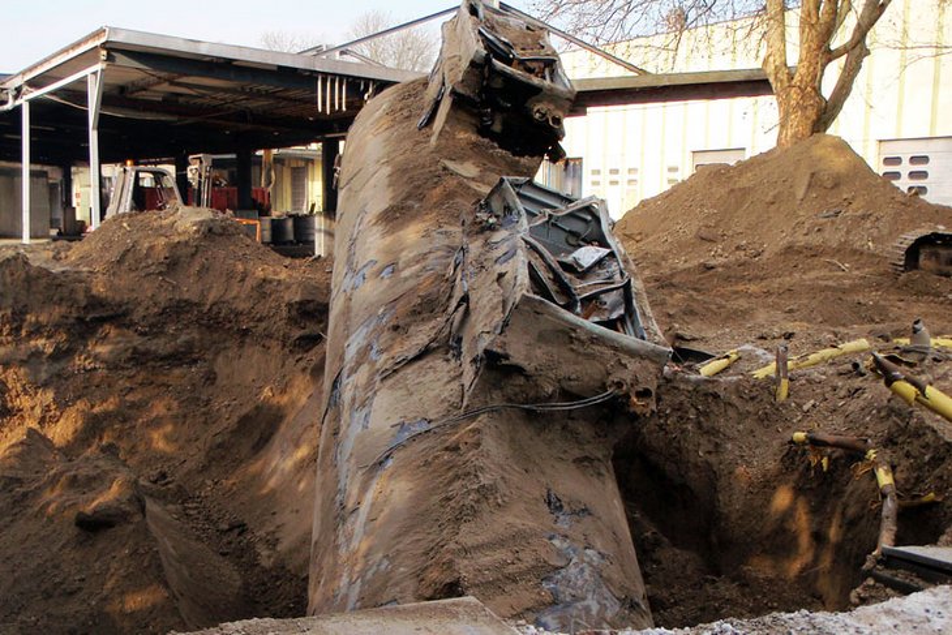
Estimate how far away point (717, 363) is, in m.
5.994
